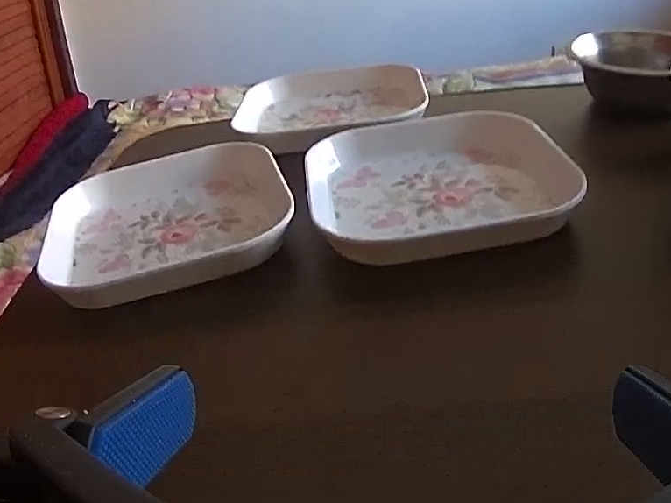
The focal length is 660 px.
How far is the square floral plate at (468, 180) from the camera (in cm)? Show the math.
True size ~ 15.4 cm
Edge pixels: (309, 207), (575, 165)
Size in pixels = sqrt((575 - 309)**2 + (207 - 165)**2) = 269 px
Depth = focal length * true size / size in pixels = 660 * 15.4 / 269 = 37.8 cm
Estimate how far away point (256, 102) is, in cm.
53.7
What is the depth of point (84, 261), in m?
0.35
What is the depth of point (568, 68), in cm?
140.8
